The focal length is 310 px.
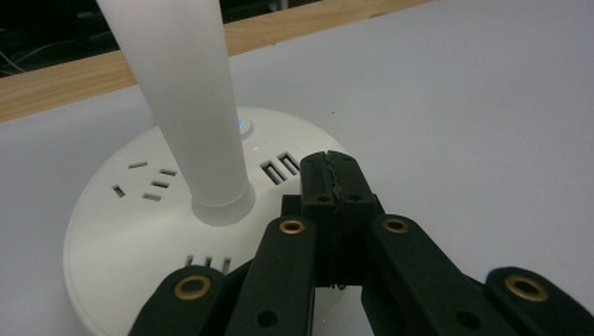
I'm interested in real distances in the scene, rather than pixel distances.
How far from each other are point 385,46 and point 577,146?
14.9 cm

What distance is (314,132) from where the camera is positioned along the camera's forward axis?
0.14 meters

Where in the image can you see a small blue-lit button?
[241,125]

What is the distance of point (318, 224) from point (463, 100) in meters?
0.18

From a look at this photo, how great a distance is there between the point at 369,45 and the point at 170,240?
22.2cm

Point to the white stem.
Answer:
(185,105)

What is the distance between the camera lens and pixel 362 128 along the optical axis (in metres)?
0.19

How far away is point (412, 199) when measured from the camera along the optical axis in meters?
0.16

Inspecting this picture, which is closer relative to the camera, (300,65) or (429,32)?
(300,65)

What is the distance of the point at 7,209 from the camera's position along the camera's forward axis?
15.2 cm

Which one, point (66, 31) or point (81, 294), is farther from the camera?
point (66, 31)

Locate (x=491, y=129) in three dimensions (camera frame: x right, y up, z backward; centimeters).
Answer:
(12.3, 2.5, -19.1)

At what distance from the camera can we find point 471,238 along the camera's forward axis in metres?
0.14

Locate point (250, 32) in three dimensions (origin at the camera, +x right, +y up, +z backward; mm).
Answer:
(-47, 135, -302)

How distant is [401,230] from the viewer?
7.2cm

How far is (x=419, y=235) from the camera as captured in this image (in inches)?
2.73

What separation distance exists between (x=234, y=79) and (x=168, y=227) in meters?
0.14

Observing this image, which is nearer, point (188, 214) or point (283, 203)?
point (283, 203)

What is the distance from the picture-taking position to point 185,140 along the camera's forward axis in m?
0.08
